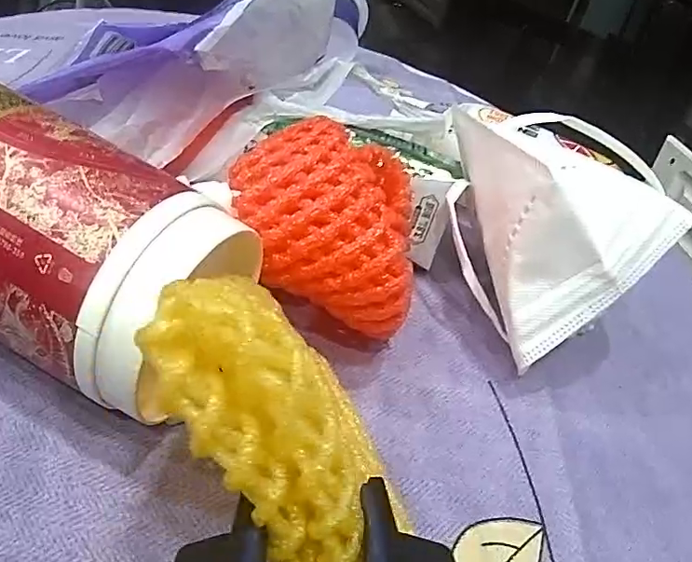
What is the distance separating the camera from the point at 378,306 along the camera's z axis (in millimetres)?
180

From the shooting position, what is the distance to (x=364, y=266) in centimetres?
17.3

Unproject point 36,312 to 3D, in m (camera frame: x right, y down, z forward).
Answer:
(-0.076, 0.006, 0.127)

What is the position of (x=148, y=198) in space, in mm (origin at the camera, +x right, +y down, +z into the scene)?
(-49, -21, 137)

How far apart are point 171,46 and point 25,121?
70 millimetres

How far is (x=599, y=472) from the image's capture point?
19.4cm

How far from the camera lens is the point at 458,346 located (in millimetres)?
231

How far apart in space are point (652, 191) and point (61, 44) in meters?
0.469

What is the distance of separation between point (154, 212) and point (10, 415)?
0.270ft

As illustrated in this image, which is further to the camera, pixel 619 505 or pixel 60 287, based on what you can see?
pixel 619 505

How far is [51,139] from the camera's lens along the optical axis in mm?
143

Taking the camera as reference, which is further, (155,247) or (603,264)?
(603,264)

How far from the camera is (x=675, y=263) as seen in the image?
0.368 m

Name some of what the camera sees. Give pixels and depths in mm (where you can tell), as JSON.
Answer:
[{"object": "white face mask", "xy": [563, 234], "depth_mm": 195}, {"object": "yellow foam net", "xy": [274, 448]}, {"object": "orange foam net", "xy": [330, 225]}]

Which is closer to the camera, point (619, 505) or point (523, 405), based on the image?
point (619, 505)

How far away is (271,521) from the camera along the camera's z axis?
0.101 meters

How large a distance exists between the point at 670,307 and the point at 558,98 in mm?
1324

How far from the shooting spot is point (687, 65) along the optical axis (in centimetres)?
114.0
